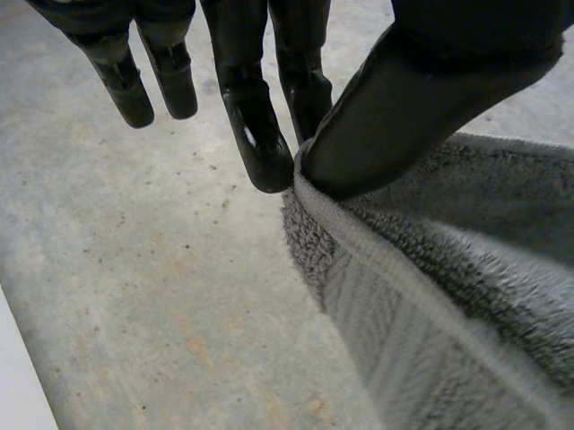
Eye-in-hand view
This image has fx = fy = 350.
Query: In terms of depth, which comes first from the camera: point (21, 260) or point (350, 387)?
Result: Of point (21, 260) and point (350, 387), the shallower in depth is point (350, 387).
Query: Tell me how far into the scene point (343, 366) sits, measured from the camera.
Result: The camera sees point (343, 366) at a depth of 0.535 meters.
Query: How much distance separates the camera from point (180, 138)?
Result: Seen from the camera, point (180, 138) lies at a depth of 0.735 meters.
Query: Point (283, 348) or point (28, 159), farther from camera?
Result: Comparing how far point (283, 348) and point (28, 159) are from the camera, the farther is point (28, 159).
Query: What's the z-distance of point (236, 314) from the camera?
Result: The distance between the lens and point (236, 314) is 0.575 meters.
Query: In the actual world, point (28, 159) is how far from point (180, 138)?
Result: distance from point (28, 159) to point (180, 138) is roughly 0.324 meters
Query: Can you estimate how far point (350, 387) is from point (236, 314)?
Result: Going straight from point (236, 314) to point (350, 387) covers 0.208 meters.
